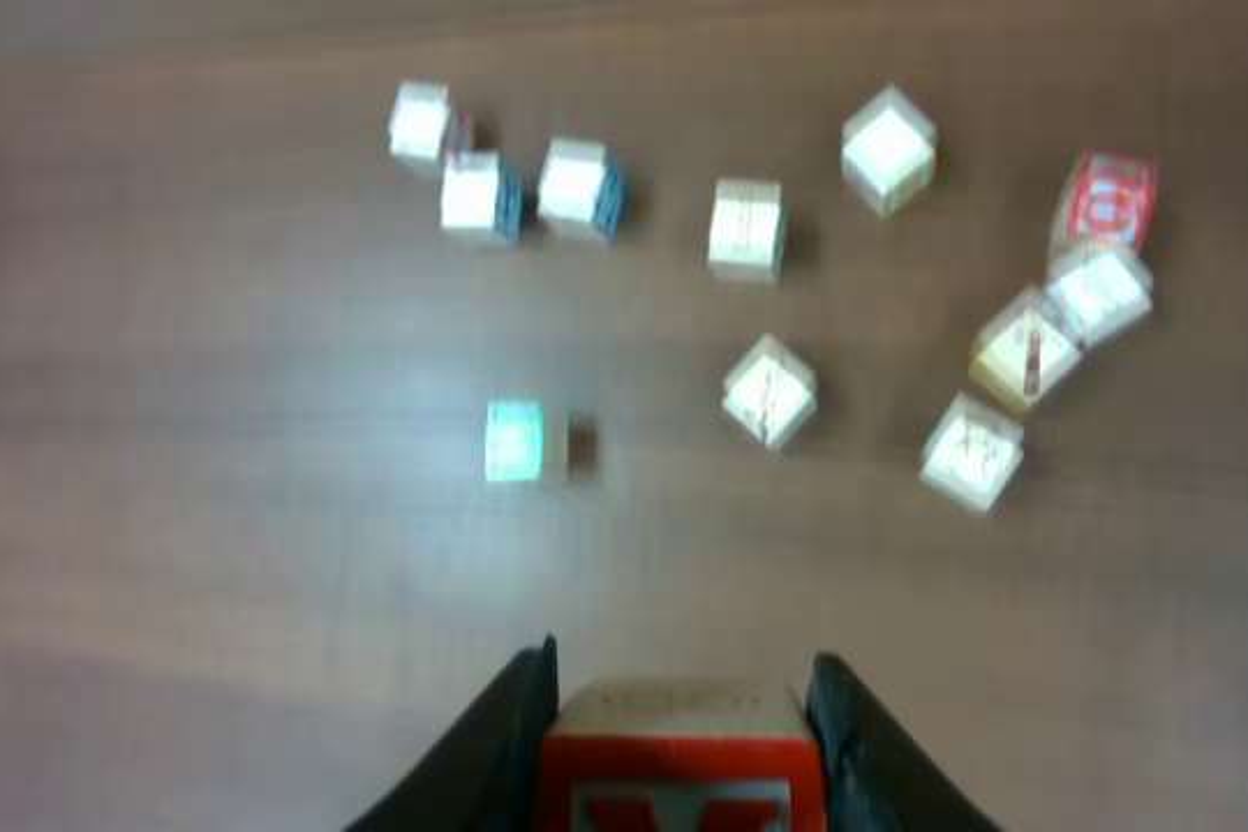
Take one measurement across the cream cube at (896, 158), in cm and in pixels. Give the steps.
Actual span ≈ 4.6 cm
Edge pixels: (853, 116), (924, 186)
Span in pixels = √((924 - 853)² + (186 - 116)²) = 100 px
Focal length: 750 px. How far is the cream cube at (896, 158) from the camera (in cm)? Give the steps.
Distance from the camera = focal length × actual span / span in pixels = 750 × 4.6 / 100 = 34.5 cm
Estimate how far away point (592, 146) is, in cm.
40.6
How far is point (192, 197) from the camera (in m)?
0.470
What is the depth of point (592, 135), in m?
0.408
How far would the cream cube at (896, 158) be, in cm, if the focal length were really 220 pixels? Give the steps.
Distance from the camera = focal length × actual span / span in pixels = 220 × 4.6 / 100 = 10.1 cm
